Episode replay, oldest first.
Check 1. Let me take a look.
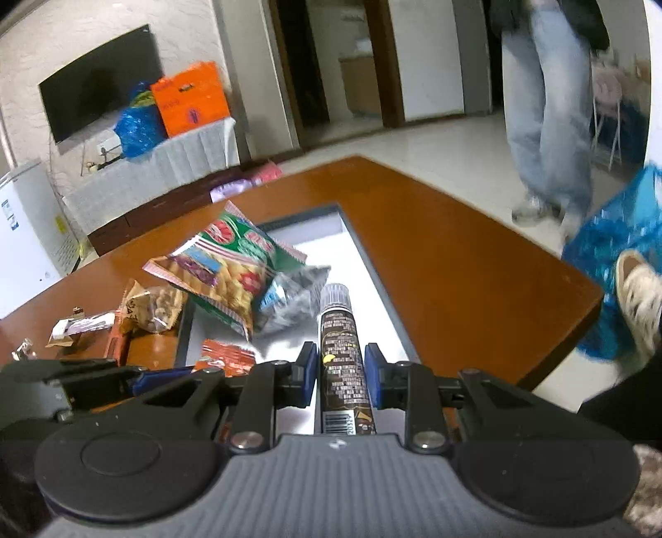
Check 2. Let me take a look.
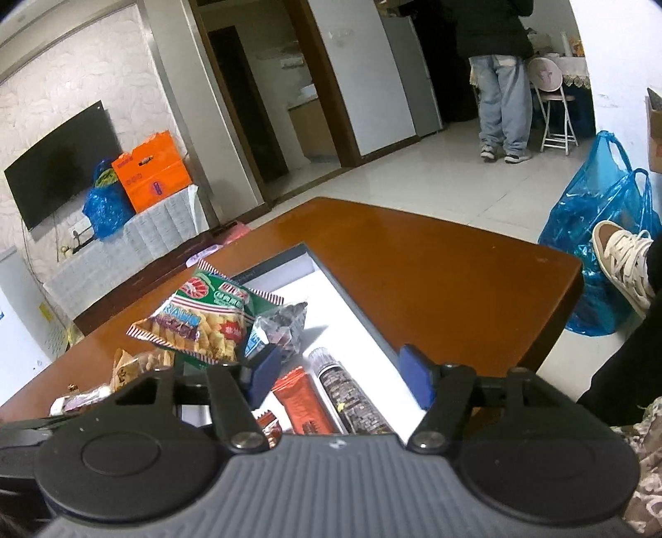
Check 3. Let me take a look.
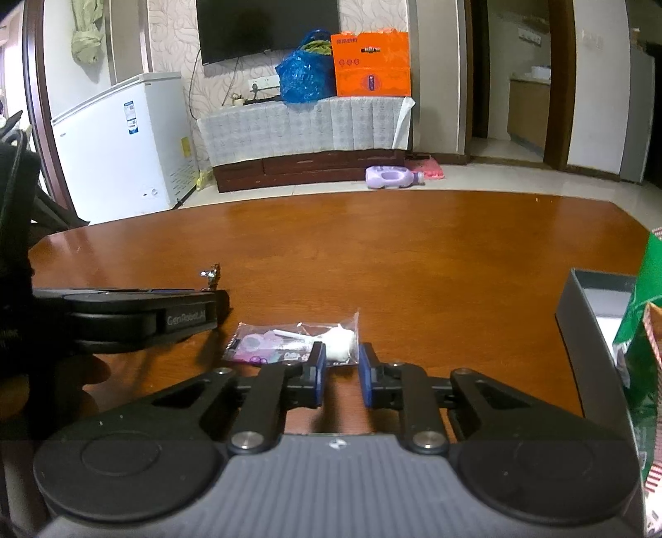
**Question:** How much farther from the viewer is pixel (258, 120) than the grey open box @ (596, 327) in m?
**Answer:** Approximately 1.51 meters

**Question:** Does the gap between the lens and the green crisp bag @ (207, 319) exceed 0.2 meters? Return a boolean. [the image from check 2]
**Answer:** True

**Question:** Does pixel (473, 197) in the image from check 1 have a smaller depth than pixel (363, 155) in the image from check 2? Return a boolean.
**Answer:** True

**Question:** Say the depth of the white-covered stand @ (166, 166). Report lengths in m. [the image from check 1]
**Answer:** Approximately 1.68 meters

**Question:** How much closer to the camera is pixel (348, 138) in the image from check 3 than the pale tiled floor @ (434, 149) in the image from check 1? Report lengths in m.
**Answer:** 0.46 meters

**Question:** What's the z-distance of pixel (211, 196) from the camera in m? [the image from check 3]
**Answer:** Approximately 1.92 meters

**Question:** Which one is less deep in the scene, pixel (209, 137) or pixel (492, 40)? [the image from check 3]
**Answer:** Pixel (209, 137)

